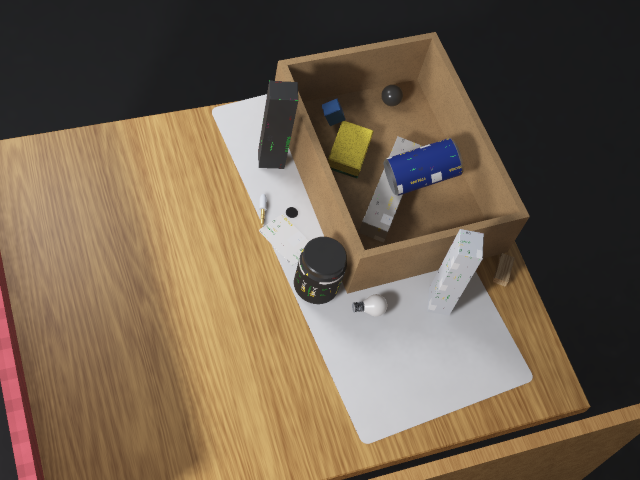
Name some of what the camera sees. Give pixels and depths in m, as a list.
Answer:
- sponge (350, 149): 1.766 m
- block (503, 269): 1.711 m

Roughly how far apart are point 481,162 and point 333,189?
28.7 cm

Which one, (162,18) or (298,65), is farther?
(162,18)

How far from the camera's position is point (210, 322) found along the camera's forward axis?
1.601m

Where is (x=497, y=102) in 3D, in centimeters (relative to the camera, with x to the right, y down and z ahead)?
(52.3, -40.5, 297.7)

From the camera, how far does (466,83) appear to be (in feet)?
9.830

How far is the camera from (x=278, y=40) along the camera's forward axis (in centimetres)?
297.3

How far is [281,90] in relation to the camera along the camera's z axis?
160.2cm

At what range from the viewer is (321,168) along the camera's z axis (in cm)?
163.8

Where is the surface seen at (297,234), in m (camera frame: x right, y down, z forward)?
(-0.038, -0.009, 1.703)

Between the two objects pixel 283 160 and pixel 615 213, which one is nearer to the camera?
pixel 283 160

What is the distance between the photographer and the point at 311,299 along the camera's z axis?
1.624m

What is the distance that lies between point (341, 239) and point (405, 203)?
19.1 centimetres

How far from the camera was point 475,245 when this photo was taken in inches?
59.39

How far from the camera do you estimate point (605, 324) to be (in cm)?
265.3

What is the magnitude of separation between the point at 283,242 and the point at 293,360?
0.696 ft

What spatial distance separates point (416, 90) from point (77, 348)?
79.0 centimetres

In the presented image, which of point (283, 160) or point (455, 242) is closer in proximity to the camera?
point (455, 242)
